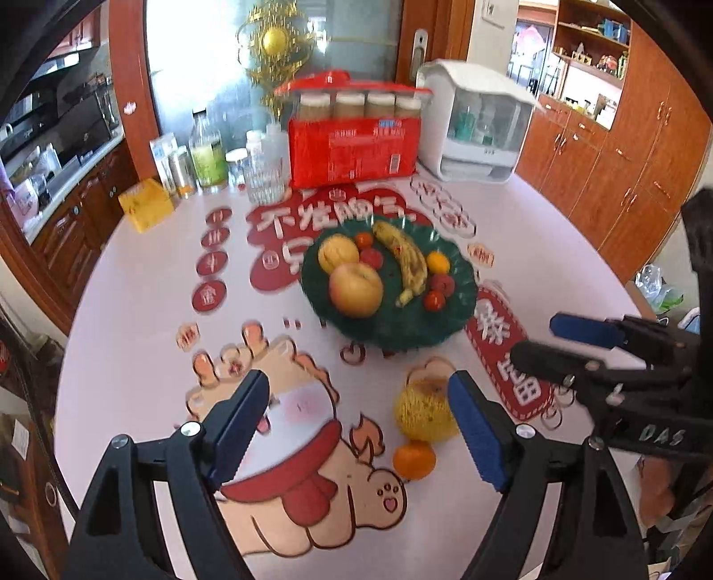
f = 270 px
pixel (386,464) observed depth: 23.5 centimeters.
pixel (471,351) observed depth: 31.7 centimeters.
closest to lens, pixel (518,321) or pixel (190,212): Pixel (518,321).
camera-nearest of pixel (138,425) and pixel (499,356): Pixel (138,425).
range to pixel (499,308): 36.2 centimeters.
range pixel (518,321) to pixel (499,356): 7.6 centimeters.
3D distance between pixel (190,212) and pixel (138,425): 42.1 centimeters.
